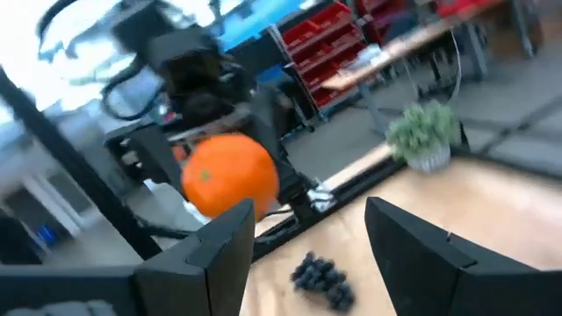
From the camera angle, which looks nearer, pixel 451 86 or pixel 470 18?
pixel 470 18

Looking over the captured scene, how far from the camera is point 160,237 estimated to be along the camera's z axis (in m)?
0.650

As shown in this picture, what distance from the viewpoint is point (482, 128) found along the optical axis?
6.978 ft

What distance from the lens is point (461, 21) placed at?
7.925 feet

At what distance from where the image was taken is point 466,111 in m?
2.480

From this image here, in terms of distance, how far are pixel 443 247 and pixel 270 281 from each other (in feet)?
1.956

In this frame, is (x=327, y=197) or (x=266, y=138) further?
(x=327, y=197)

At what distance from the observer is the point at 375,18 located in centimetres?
413.1

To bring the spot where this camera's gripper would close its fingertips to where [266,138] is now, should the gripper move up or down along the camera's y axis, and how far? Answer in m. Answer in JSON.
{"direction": "up", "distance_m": 0.037}

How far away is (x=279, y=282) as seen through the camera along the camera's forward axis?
1.943 ft

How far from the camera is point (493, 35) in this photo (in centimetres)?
296.7

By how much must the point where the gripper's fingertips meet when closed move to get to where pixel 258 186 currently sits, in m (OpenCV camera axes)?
(-0.027, 0.000, 0.089)

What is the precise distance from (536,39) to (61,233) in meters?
7.154

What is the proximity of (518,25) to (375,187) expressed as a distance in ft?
10.173

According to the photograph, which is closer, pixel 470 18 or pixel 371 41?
pixel 470 18

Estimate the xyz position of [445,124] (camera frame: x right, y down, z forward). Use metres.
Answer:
(0.340, -0.074, 0.587)

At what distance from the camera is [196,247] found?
6.6 centimetres

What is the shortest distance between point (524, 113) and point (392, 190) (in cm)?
206.1

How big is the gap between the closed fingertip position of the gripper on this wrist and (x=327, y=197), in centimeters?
63.3

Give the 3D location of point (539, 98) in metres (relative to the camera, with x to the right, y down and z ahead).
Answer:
(1.904, -0.450, 2.077)

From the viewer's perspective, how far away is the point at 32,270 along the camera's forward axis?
3.5cm

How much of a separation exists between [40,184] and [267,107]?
6106 millimetres

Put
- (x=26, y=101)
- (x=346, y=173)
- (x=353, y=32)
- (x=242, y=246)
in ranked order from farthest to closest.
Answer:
(x=353, y=32) → (x=346, y=173) → (x=26, y=101) → (x=242, y=246)

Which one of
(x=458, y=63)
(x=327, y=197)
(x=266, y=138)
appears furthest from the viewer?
(x=458, y=63)

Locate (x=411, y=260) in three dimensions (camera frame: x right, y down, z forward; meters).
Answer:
(0.034, 0.027, 0.074)

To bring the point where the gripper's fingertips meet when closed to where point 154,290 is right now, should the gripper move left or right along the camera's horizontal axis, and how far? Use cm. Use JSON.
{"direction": "left", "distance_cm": 2.8}

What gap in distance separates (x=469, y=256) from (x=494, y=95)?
10.083ft
